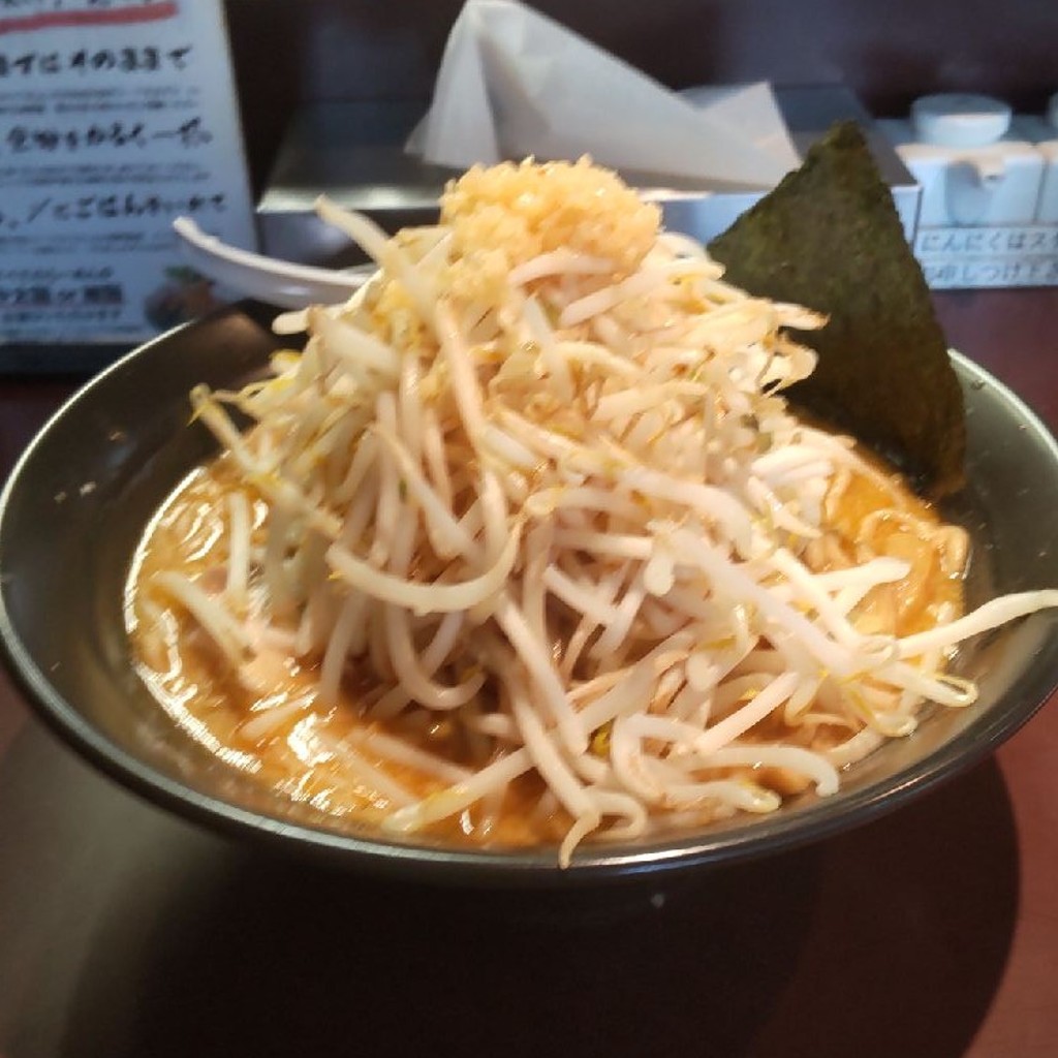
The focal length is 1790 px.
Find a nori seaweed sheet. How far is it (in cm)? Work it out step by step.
Position in the image: (862, 303)
Endpoints: (795, 173), (940, 493)
Apparent span = sqrt((940 - 795)^2 + (493 - 173)^2) = 351 px
True span ≈ 9.4 cm
Depth = focal length * true span / apparent span = 1790 * 9.4 / 351 = 47.9 cm
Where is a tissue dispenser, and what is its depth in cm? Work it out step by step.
Position in the image: (410, 185)
Endpoints: (268, 185), (897, 159)
Apparent span = sqrt((897 - 268)^2 + (185 - 159)^2) = 630 px
True span ≈ 20.8 cm
Depth = focal length * true span / apparent span = 1790 * 20.8 / 630 = 59.1 cm
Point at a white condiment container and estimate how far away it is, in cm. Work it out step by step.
Position in the image: (967, 161)
Endpoints: (912, 117), (1034, 214)
Apparent span = sqrt((1034 - 912)^2 + (214 - 117)^2) = 156 px
True span ≈ 5.4 cm
Depth = focal length * true span / apparent span = 1790 * 5.4 / 156 = 62.0 cm
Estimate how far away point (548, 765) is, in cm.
39.3
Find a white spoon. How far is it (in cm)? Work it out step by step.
Position in the image: (266, 272)
Endpoints: (183, 249), (350, 296)
Apparent span = sqrt((350 - 183)^2 + (296 - 249)^2) = 173 px
True span ≈ 4.9 cm
Depth = focal length * true span / apparent span = 1790 * 4.9 / 173 = 50.7 cm
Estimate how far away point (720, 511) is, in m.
0.41
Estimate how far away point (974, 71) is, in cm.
64.6
